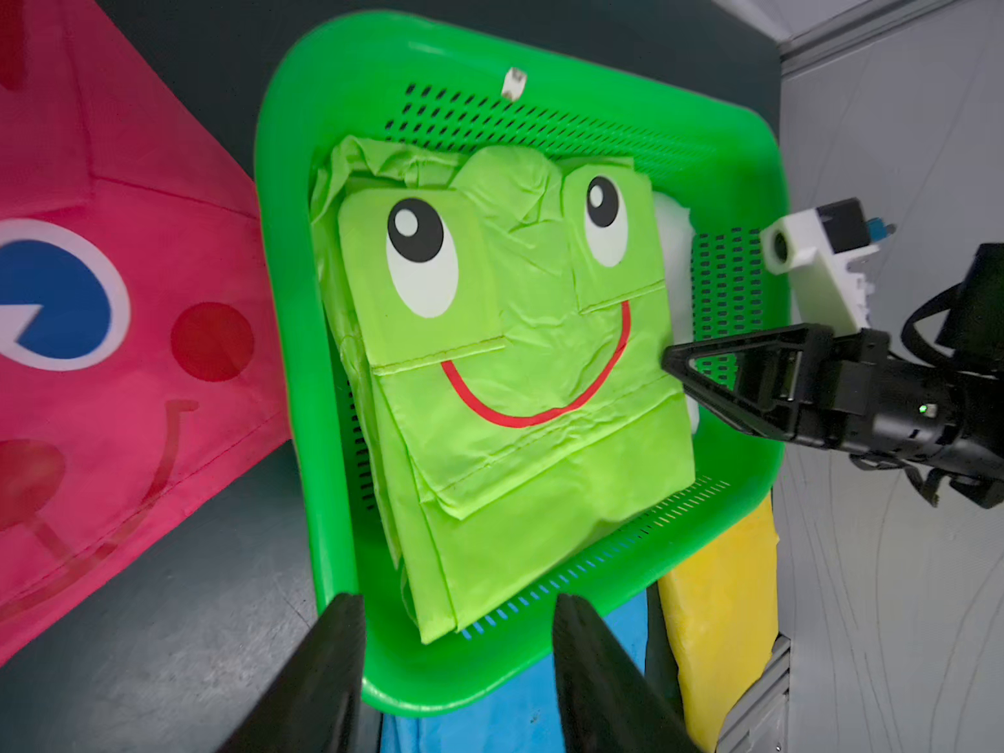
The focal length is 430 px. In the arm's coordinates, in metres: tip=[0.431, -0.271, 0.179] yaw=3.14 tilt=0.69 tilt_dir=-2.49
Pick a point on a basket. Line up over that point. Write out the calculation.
Basket: pixel (388, 76)
Where the gripper would land: (351, 514)
Offset right in the picture ≈ 0.016 m
Offset up in the picture ≈ 0.146 m
Picture right, in the arm's axes = (cos(yaw), sin(yaw)) = (cos(3.14), sin(3.14)) = (-1.000, 0.002)
Picture up, in the arm's axes = (-sin(yaw), cos(yaw)) = (-0.002, -1.000)
Move = offset right × picture right + offset up × picture up = 0.016 × (-1.000, 0.002) + 0.146 × (-0.002, -1.000) = (-0.016, -0.146) m
New position = tip + move = (0.431, -0.271) + (-0.016, -0.146) = (0.415, -0.417) m
Distance to move = √((-0.016)² + (-0.146)²) = 0.147 m
Lined up before moving (within 0.02 m)? 0.147 ≥ 0.02, so no
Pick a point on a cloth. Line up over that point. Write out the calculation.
Cloth: pixel (64, 381)
Where the gripper would land: (351, 514)
Offset right in the picture ≈ -0.089 m
Offset up in the picture ≈ 0.044 m
Picture right, in the arm's axes = (cos(yaw), sin(yaw)) = (cos(3.14), sin(3.14)) = (-1.000, 0.002)
Picture up, in the arm's axes = (-sin(yaw), cos(yaw)) = (-0.002, -1.000)
Move = offset right × picture right + offset up × picture up = -0.089 × (-1.000, 0.002) + 0.044 × (-0.002, -1.000) = (0.089, -0.044) m
New position = tip + move = (0.431, -0.271) + (0.089, -0.044) = (0.520, -0.315) m
Distance to move = √(0.089² + (-0.044)²) = 0.099 m
Lined up before moving (within 0.02 m)? 0.099 ≥ 0.02, so no
